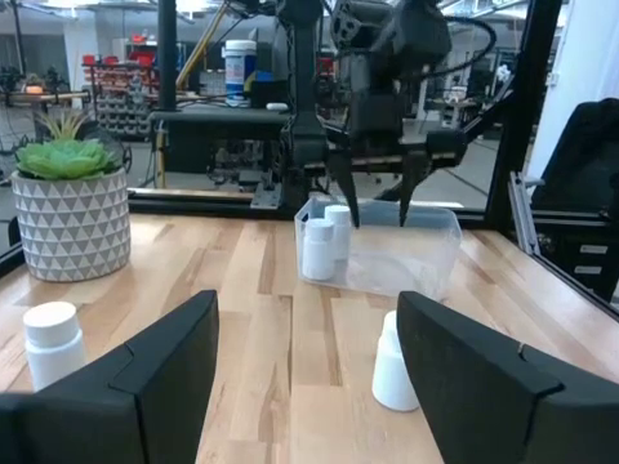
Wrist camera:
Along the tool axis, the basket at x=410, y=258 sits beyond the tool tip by 14.6 inches.
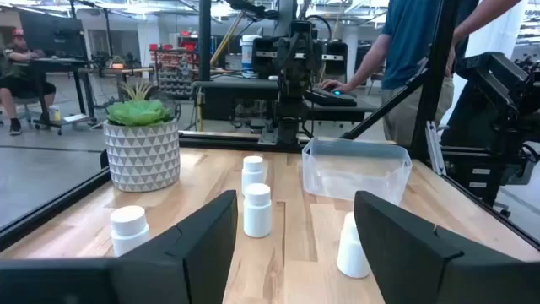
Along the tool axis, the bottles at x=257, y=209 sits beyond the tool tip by 9.8 inches.
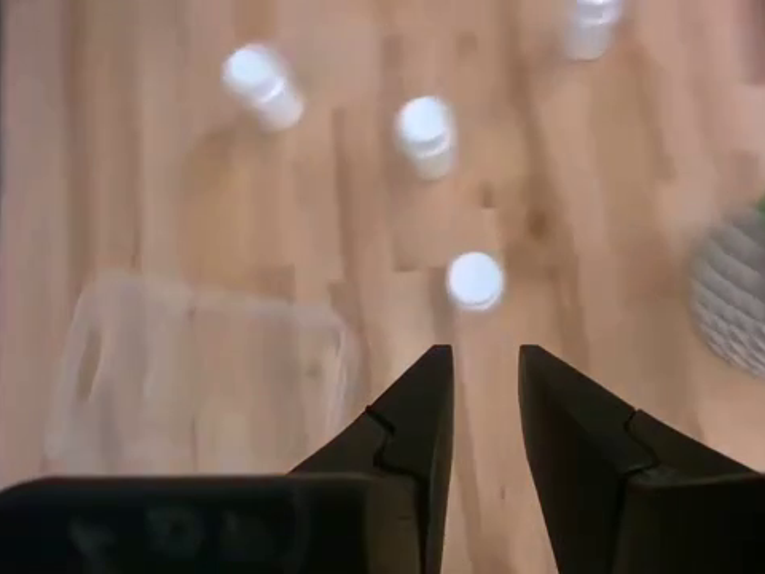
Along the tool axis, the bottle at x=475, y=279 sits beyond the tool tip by 11.0 inches.
